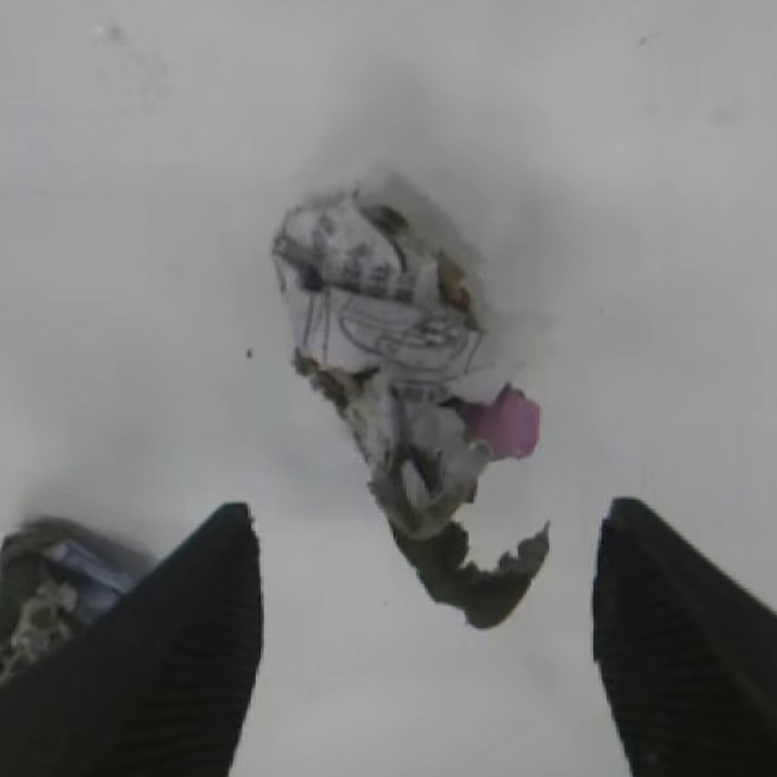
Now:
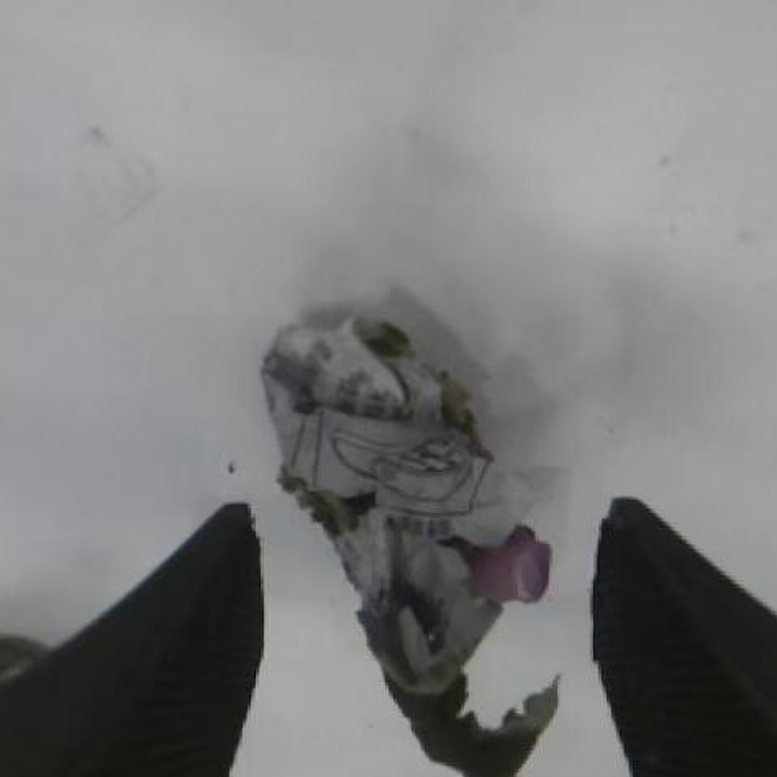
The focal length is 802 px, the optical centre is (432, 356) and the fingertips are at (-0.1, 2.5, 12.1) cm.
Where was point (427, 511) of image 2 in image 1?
[427, 379]
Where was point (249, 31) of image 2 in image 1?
out of view
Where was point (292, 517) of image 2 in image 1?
[306, 396]
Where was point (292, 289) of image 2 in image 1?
[298, 174]
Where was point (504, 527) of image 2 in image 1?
[495, 385]
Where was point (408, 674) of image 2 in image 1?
[411, 520]
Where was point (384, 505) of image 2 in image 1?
[387, 374]
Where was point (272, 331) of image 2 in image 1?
[281, 214]
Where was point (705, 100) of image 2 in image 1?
out of view
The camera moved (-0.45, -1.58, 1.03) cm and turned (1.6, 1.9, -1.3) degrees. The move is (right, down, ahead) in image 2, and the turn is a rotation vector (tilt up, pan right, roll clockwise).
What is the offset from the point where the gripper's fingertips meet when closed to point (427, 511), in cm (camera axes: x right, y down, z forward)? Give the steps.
Same point in image 1: (427, 379)
Lens distortion: small
With the camera's turn undone = (427, 379) rotated by (-1.6, -1.9, 1.3) degrees = (400, 401)
Parallax in y = 401 - 511 = -110 px
Pixels from centre = 401 - 356 = 45 px
Depth = (focal length * move down - pixels from centre * move ahead) / parallax = (802 * (-1.58) - 45 * 1.03) / (-110) = (-1267.16 - 46.35) / (-110) = -1313.51 / (-110) = 11.9 cm
Right of the camera = (x - centre x) * depth / focal length = (427 - 432) * 11.9 / 802 = -0.1 cm
Down from the camera = (y - centre y) * depth / focal length = (511 - 356) * 11.9 / 802 = 2.3 cm
From the fingertips = (right, down, depth) - fingertips = (-0.1, 2.3, 11.9) - (-0.1, 2.5, 12.1) = (0.0, -0.2, -0.2) cm
Is that point where the fingertips would close? yes
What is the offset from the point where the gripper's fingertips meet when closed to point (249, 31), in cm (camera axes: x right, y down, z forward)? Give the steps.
Same point in image 1: out of view, so can't triangulate
Estimated depth ~ 10.8 cm
Right of the camera = (x - centre x) * depth / focal length = (249 - 432) * 10.8 / 802 = -2.5 cm
Down from the camera = (y - centre y) * depth / focal length = (31 - 356) * 10.8 / 802 = -4.4 cm
From the fingertips = (right, down, depth) - fingertips = (-2.5, -4.4, 10.8) - (-0.1, 2.5, 12.1) = (-2.4, -6.9, -1.3) cm
Is that point where the fingertips would close? no
